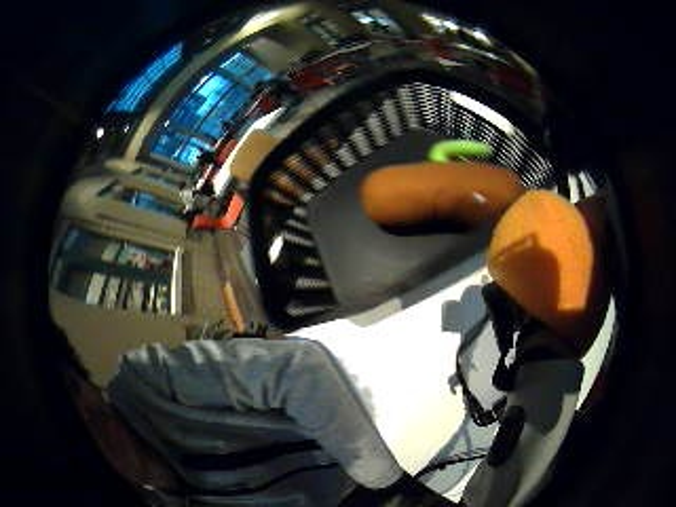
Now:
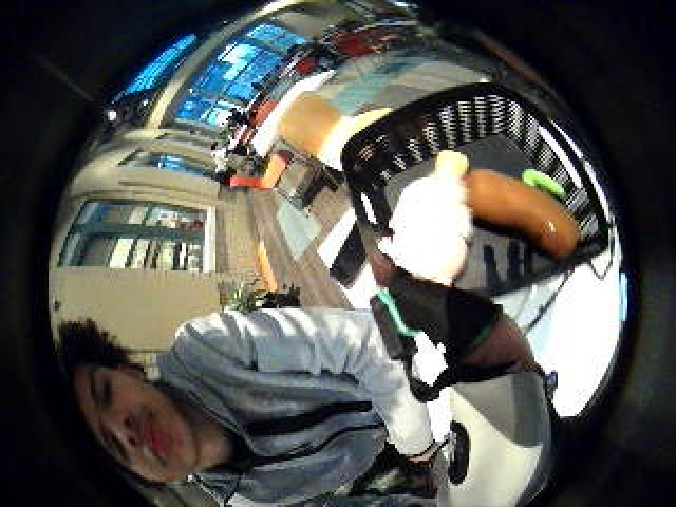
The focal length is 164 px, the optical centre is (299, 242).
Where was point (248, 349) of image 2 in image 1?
[166, 380]
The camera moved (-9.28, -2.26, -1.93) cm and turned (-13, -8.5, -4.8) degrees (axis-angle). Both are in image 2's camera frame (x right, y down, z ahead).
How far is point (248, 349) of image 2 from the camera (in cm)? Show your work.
Match in image 1: (166, 380)
Lens distortion: too large to triangulate
Depth ≈ 21.8 cm
